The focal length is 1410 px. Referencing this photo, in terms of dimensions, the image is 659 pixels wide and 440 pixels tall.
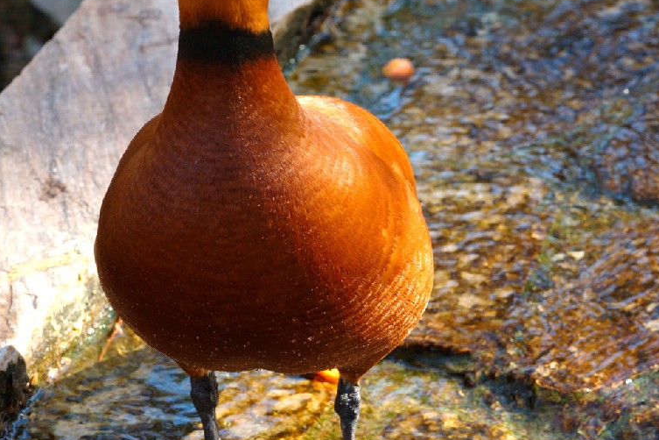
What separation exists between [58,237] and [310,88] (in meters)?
0.97

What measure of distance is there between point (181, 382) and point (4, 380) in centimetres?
36

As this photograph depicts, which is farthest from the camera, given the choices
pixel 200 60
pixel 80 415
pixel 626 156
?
pixel 626 156

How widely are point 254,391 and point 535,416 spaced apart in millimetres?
556

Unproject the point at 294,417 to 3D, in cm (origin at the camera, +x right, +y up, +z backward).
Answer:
(-7, -38, -272)

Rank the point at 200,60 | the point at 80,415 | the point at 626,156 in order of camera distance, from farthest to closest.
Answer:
the point at 626,156 > the point at 80,415 > the point at 200,60

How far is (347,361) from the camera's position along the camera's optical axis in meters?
2.21

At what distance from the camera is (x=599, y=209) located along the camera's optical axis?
3168 millimetres

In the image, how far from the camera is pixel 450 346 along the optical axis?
283 centimetres

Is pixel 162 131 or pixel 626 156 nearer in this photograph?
pixel 162 131

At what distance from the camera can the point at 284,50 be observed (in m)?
3.74

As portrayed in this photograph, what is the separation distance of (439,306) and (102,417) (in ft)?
2.40

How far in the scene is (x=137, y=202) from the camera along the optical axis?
6.66 feet

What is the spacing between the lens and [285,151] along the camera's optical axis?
1998 mm

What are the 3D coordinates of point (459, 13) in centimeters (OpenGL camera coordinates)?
(37, 58, -396)

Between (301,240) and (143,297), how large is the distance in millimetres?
259

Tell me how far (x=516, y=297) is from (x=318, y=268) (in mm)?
999

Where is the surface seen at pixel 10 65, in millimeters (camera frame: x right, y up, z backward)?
(-1336, 648, -5931)

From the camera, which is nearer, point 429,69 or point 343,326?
point 343,326

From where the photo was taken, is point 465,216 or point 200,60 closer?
point 200,60

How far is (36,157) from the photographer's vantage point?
3142 millimetres

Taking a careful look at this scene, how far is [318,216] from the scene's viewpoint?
2.00 m

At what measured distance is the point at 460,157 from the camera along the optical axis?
3.38 metres
